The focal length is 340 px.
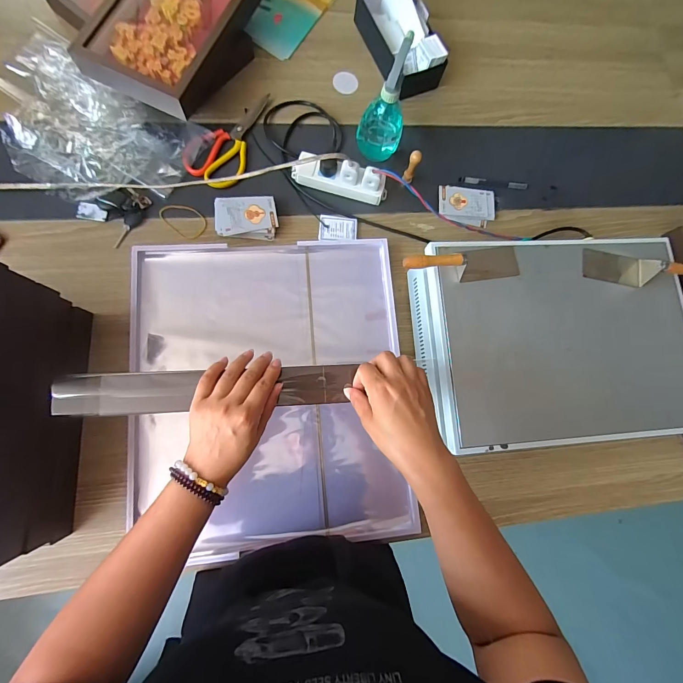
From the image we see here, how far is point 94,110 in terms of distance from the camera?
0.605 meters

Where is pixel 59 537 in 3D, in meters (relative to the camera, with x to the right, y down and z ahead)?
(-0.412, 0.287, 0.490)

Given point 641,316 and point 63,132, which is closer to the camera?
point 641,316

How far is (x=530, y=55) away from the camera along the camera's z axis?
0.756m

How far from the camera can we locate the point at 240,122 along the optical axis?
0.654 metres

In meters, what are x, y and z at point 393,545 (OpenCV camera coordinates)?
(0.087, 0.343, 0.563)

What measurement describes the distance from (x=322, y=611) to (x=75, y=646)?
0.199 meters

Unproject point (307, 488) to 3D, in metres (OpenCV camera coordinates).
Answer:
(-0.056, 0.244, 0.555)

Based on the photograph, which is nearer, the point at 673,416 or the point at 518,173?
the point at 673,416

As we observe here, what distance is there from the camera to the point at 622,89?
75.7 centimetres

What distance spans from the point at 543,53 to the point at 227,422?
1021 mm

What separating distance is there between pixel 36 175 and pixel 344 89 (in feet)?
1.932

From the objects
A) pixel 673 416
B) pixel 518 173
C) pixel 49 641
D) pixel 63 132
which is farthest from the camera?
pixel 518 173

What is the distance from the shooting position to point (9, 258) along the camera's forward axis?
0.582 metres

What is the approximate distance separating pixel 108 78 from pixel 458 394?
792mm

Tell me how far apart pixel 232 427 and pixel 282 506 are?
28.5cm

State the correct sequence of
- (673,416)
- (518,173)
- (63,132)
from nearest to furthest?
(673,416), (63,132), (518,173)

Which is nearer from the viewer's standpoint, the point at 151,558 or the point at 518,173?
the point at 151,558

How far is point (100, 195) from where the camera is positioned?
58.5 centimetres

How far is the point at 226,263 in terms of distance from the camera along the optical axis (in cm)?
61.1

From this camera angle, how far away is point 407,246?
65.0cm

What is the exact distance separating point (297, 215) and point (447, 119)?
0.387 meters

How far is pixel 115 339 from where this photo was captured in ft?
1.820
